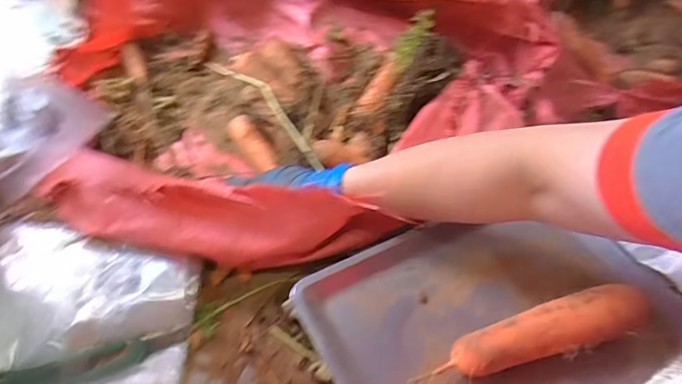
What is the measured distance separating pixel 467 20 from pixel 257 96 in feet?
1.09

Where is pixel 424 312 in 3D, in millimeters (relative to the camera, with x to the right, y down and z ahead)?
(79, 117, 445)

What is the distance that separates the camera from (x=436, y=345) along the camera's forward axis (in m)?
0.42

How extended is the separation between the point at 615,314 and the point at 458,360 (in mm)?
150

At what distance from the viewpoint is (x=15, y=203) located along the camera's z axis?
52.4 centimetres

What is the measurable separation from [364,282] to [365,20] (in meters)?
0.47

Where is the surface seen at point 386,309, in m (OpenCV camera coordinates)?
(0.043, 0.114, 0.439)

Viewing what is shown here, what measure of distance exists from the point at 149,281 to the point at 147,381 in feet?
0.34

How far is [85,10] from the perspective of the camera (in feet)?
2.19

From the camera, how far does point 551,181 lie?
374 millimetres

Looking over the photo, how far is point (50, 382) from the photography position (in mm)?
416

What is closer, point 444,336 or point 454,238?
point 444,336

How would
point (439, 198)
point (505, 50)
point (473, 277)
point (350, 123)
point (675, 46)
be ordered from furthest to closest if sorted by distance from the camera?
point (675, 46) → point (505, 50) → point (350, 123) → point (473, 277) → point (439, 198)

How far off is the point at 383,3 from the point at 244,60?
0.760ft

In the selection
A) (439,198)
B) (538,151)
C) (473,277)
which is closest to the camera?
(538,151)

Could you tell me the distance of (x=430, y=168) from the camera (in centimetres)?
42.8

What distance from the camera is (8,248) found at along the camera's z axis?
0.49m

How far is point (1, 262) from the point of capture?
48.0 centimetres

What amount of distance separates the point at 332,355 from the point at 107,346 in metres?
0.24

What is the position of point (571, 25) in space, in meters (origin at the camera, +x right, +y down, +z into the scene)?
(0.402, -0.291, 0.867)

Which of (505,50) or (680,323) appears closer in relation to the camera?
(680,323)

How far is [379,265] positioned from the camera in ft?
1.51

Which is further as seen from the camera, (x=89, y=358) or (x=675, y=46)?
(x=675, y=46)
